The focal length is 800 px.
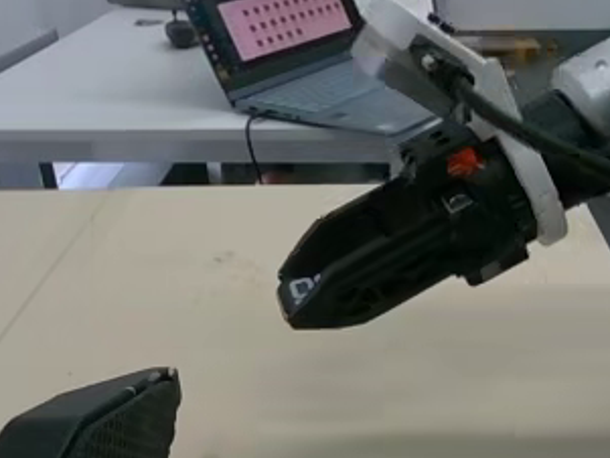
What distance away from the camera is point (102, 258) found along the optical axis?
1.939ft

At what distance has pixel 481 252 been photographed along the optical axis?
1.004ft

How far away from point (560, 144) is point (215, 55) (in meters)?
0.75

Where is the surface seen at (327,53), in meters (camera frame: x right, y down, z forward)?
(0.031, -0.232, 1.111)

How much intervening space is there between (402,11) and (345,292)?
10.7cm

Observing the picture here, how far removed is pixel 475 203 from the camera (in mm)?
298

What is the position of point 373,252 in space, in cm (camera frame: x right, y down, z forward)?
(2.6, 0.9, 30.9)

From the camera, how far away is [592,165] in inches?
11.20

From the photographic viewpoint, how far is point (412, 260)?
1.009 feet

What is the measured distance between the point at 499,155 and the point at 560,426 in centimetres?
15.8

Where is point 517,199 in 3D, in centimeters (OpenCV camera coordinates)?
(7.9, -1.1, 29.7)

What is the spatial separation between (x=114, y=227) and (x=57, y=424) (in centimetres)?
57.7

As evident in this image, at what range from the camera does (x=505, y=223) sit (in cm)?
30.0

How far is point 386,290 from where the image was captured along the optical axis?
319 millimetres

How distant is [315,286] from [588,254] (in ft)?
1.00

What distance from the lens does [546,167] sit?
0.30 meters

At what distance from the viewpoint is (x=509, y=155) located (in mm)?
293
